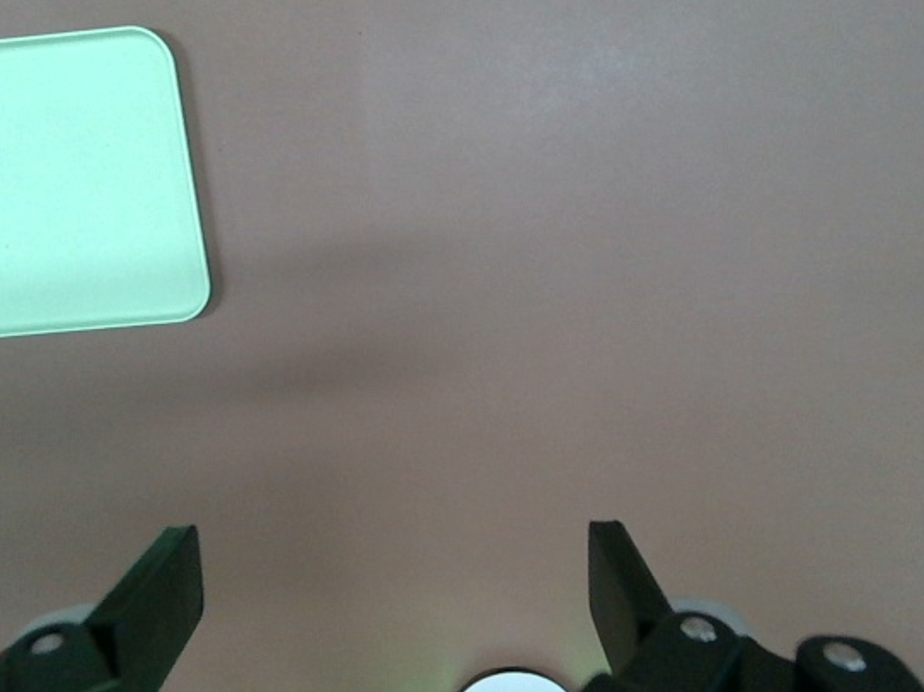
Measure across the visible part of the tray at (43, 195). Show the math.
Physical size ≈ 26.6 cm
Opposite edges: (26, 38), (51, 331)
Size in pixels = sqrt((51 - 26)^2 + (331 - 38)^2) = 294 px
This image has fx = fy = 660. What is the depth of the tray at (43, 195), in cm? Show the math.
Depth = focal length * physical size / size in pixels = 660 * 26.6 / 294 = 59.7 cm
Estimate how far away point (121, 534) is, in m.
0.680
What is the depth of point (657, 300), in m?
0.615
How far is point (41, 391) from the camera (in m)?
0.649
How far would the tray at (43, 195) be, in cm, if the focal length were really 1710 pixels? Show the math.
Depth = focal length * physical size / size in pixels = 1710 * 26.6 / 294 = 154.7 cm
